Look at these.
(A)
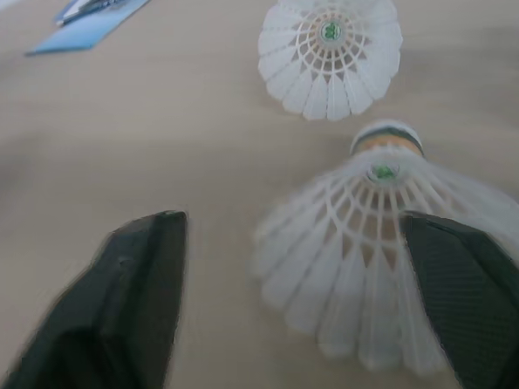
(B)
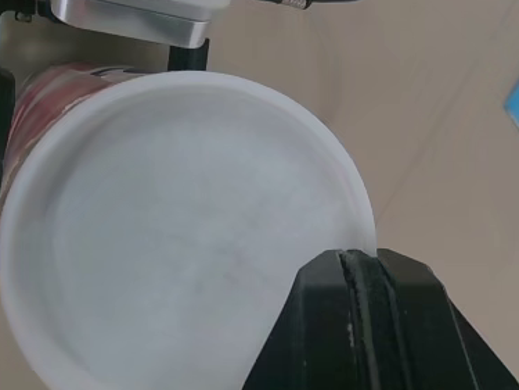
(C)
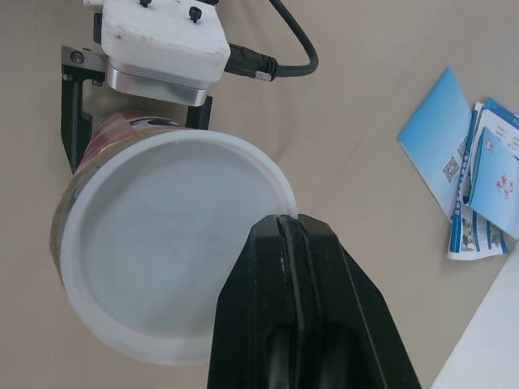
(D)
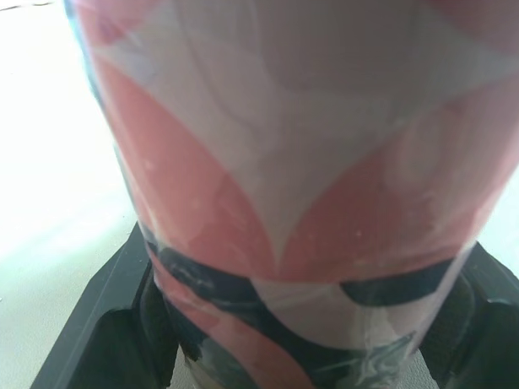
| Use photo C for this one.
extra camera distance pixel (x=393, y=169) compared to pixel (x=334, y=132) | 1.8 in |
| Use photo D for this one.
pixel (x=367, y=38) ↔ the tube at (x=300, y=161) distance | 0.7 in |
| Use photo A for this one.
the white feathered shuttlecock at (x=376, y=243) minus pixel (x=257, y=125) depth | -2.3 in |
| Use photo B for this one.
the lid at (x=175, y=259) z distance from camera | 4.1 in |
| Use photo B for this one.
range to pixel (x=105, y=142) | 3.7 in |
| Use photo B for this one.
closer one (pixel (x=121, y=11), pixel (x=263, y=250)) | pixel (x=263, y=250) |
